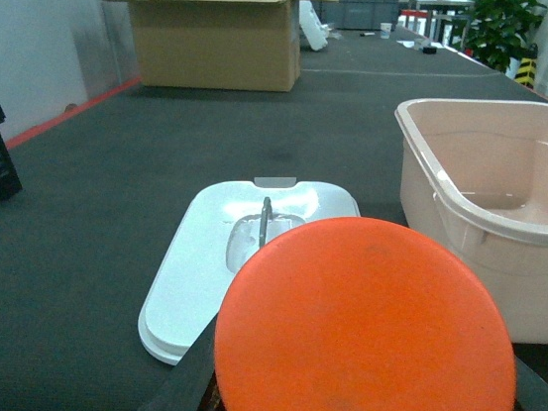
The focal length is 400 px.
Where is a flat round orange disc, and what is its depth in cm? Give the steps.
Pixel: (364, 337)
Endpoints: (215, 333), (507, 333)
Size in the image = 507 - 215 = 292 px
True size ≈ 4.7 cm
Distance from the camera = focal length × true size / size in the image = 400 × 4.7 / 292 = 6.4 cm
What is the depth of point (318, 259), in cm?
6.6
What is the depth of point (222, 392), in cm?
6.0
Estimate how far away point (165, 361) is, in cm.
35.0
